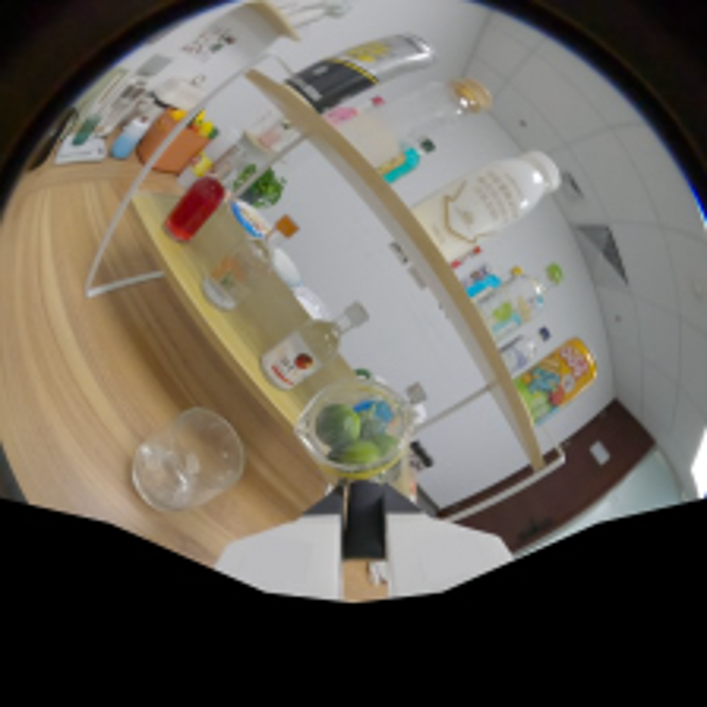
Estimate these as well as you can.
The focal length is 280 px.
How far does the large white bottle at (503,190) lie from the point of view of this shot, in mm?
Its depth is about 151 millimeters.
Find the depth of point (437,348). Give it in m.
The depth is 2.084 meters.
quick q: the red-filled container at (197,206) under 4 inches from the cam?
Nope.
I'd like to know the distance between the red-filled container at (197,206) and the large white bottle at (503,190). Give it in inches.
Approximately 9.9 inches.
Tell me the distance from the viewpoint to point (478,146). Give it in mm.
Estimated at 1459 millimeters.
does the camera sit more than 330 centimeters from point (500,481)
Nope.
